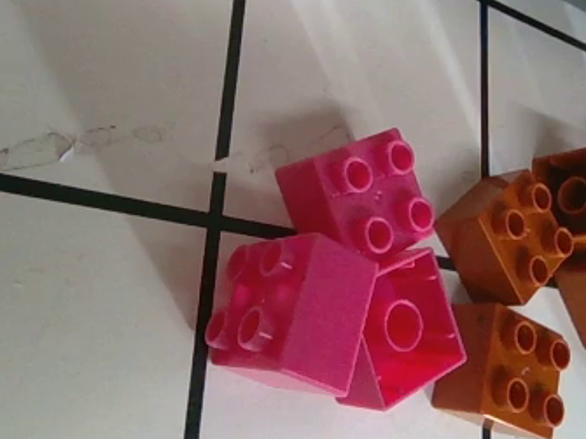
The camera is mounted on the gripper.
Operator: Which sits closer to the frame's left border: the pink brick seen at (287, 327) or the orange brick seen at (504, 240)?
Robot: the pink brick
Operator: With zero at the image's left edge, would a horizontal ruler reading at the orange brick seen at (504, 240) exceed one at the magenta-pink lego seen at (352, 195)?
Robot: yes
